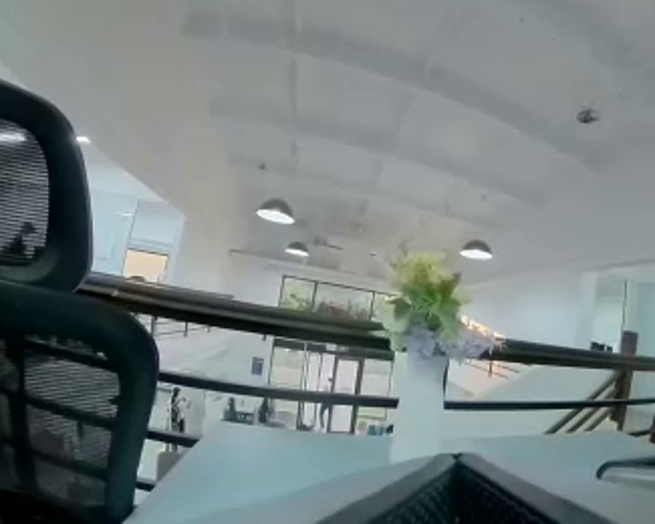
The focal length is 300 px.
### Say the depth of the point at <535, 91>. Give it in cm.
It's roughly 257.6 cm from the lens.

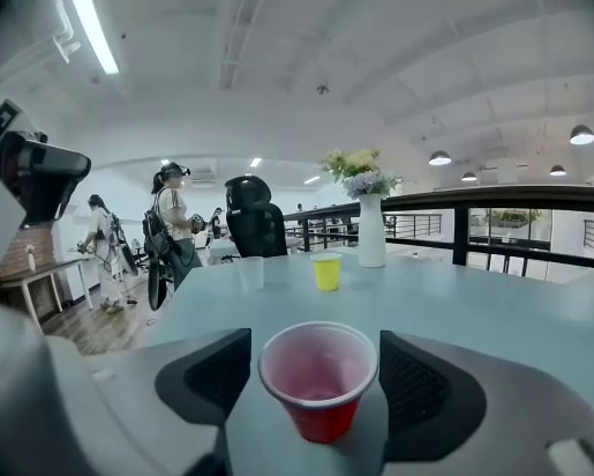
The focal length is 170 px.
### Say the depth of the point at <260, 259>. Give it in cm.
It's roughly 44.3 cm from the lens.

